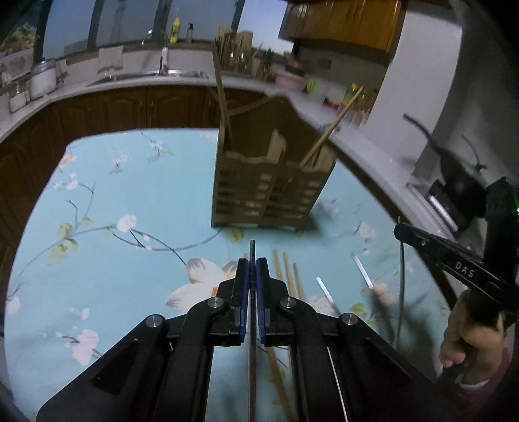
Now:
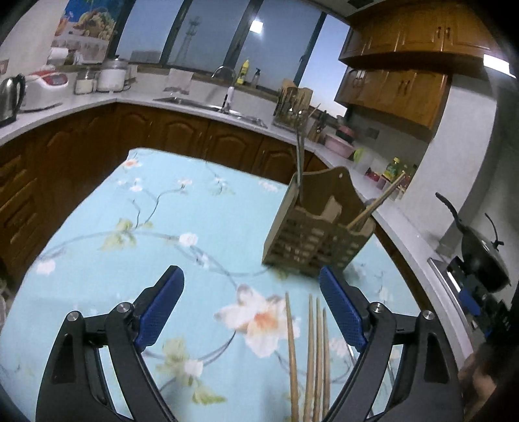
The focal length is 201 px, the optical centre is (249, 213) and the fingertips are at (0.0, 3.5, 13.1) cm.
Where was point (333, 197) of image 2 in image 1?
[276, 131]
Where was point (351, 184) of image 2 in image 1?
[295, 112]
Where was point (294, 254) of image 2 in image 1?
[244, 208]
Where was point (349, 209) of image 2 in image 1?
[300, 142]
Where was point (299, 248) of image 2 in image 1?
[249, 200]
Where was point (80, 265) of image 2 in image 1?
[37, 290]
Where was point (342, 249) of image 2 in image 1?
[299, 191]
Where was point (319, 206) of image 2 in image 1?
[262, 146]
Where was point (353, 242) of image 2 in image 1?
[311, 180]
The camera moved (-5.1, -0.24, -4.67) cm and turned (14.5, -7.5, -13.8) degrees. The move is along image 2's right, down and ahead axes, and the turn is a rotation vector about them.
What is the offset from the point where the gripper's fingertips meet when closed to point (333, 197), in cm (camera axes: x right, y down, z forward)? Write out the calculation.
Match in image 1: (276, 131)
Lens distortion: too large to triangulate
Depth ≈ 30.8 cm
Right of the camera ≈ 13.7 cm
Down from the camera ≈ -2.6 cm
From the fingertips = (right, down, depth) - fingertips = (13.7, -2.6, 30.8) - (0.0, 3.5, 13.1) = (13.7, -6.1, 17.7) cm
If I closed now, would that point be between the fingertips? no
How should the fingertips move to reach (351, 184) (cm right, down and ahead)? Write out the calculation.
Match in image 1: (295, 112)
Lens distortion: too large to triangulate
Depth ≈ 30.4 cm
Right of the camera ≈ 17.2 cm
Down from the camera ≈ -4.8 cm
From the fingertips = (right, down, depth) - fingertips = (17.2, -4.8, 30.4) - (0.0, 3.5, 13.1) = (17.2, -8.3, 17.3) cm
If I closed now, would that point be between the fingertips? no
